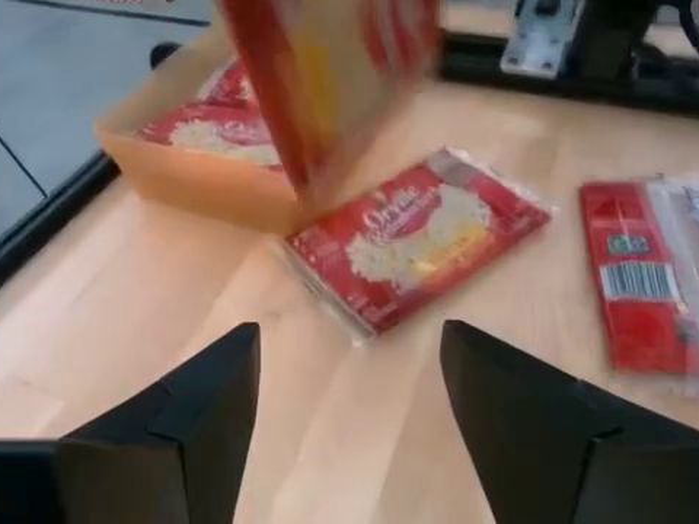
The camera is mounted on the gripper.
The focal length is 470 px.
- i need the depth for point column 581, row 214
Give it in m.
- 0.358 m.
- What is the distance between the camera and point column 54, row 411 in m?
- 0.265 m.
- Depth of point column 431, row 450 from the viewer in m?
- 0.250 m.
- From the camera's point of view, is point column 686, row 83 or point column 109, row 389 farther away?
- Point column 686, row 83.
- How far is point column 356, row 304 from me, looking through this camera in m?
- 0.292 m.
